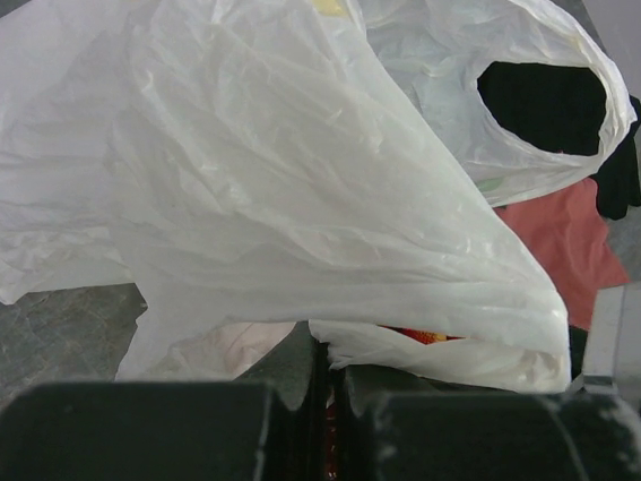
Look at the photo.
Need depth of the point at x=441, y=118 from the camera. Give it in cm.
34.5 cm

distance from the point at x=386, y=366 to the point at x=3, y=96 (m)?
0.282 m

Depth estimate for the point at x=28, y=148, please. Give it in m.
0.258 m

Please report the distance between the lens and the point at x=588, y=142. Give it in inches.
21.6 in

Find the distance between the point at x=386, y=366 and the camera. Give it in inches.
3.5 in

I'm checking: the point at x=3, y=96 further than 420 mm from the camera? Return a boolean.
false

